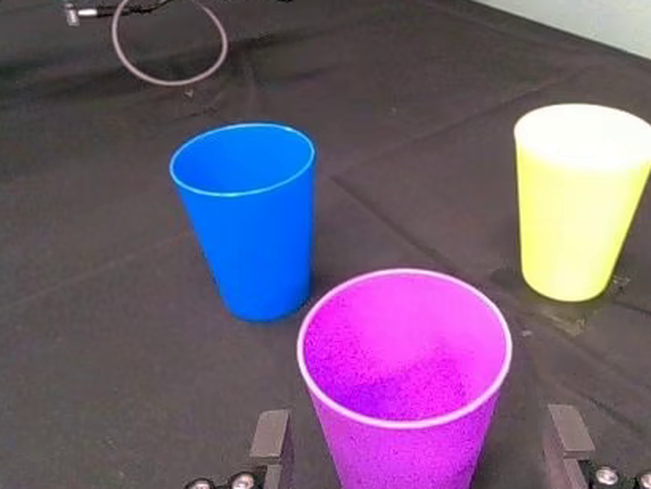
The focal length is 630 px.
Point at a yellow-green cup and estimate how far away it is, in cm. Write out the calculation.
Pixel: (580, 244)
Opposite edges: (587, 104), (587, 298)
Apparent span = 298 − 104 = 194 px
Physical span ≈ 9.5 cm
Distance from the camera = focal length × physical span / apparent span = 630 × 9.5 / 194 = 30.9 cm
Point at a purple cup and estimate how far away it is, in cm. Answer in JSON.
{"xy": [401, 348], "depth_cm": 22.1}
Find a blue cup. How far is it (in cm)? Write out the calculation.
Pixel: (242, 179)
Opposite edges: (237, 315), (244, 123)
Apparent span = √((244 − 237)² + (315 − 123)²) = 192 px
Physical span ≈ 9.4 cm
Distance from the camera = focal length × physical span / apparent span = 630 × 9.4 / 192 = 30.8 cm
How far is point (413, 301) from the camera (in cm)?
21.0
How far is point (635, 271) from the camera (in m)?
0.333
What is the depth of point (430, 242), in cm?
35.7
